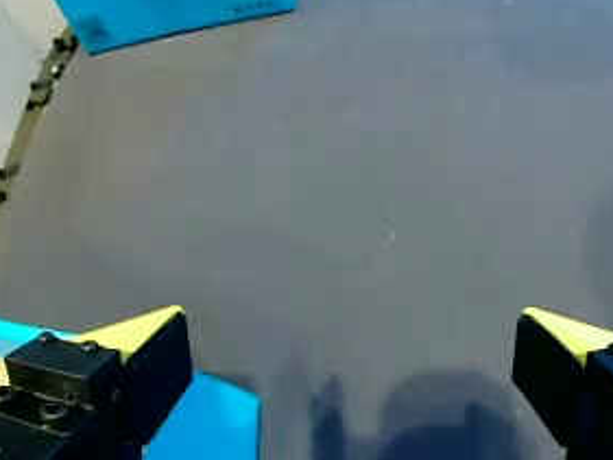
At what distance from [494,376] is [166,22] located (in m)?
0.511

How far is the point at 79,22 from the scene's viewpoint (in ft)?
1.653

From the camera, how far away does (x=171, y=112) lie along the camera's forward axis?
0.457 meters

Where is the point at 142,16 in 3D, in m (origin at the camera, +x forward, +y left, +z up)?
(0.499, 0.208, 0.252)

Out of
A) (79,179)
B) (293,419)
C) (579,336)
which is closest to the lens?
(579,336)

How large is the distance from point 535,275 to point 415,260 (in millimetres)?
86

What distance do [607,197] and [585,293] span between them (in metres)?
0.082

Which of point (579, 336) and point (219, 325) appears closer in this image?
point (579, 336)

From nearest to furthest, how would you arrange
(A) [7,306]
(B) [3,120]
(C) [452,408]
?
(C) [452,408] → (A) [7,306] → (B) [3,120]

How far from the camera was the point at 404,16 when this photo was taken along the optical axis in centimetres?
44.2

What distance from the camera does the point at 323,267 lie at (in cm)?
33.9

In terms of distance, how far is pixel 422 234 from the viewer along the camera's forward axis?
1.083 ft

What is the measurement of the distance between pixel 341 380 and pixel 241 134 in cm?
23.8

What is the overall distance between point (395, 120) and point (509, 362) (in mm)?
221

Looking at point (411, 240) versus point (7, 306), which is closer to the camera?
point (411, 240)

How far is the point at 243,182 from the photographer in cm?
39.2

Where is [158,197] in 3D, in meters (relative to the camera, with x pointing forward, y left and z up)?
(0.408, 0.136, 0.026)

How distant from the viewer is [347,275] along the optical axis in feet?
1.087

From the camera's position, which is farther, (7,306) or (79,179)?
(79,179)

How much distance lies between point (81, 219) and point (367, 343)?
11.71 inches

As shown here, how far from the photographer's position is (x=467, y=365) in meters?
0.281

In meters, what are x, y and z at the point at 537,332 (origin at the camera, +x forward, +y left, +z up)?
(0.098, -0.053, -0.026)

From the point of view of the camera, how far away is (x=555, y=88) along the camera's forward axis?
14.01 inches
